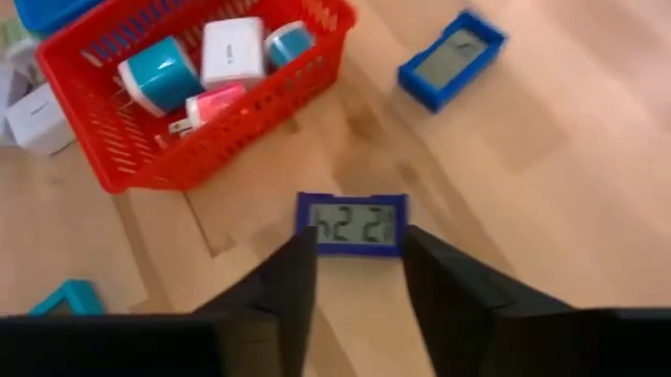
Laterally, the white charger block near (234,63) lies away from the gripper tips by 3 in to the left.
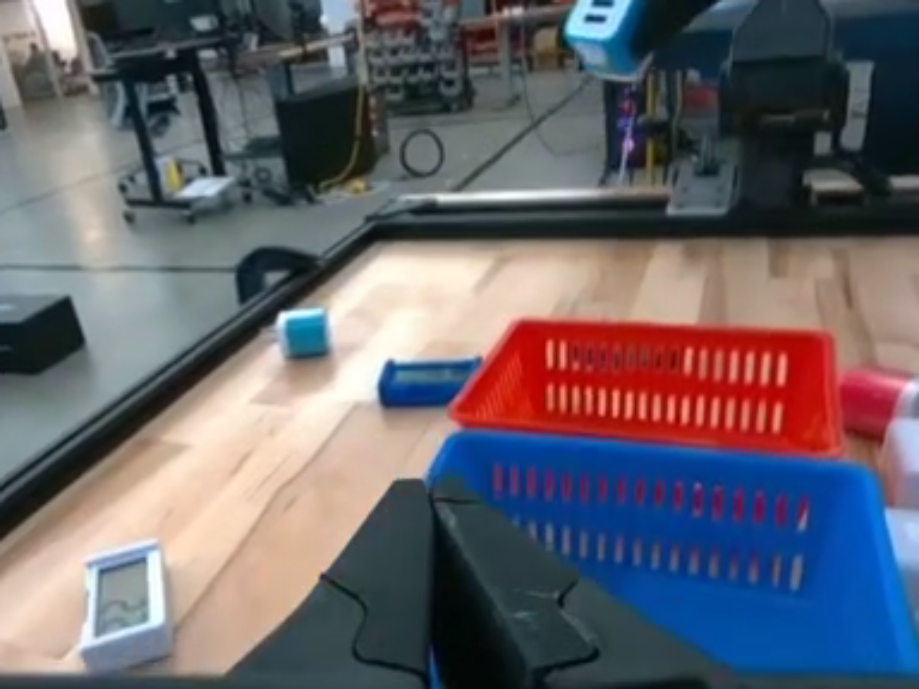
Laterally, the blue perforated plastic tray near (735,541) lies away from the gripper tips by 5 in to the right.
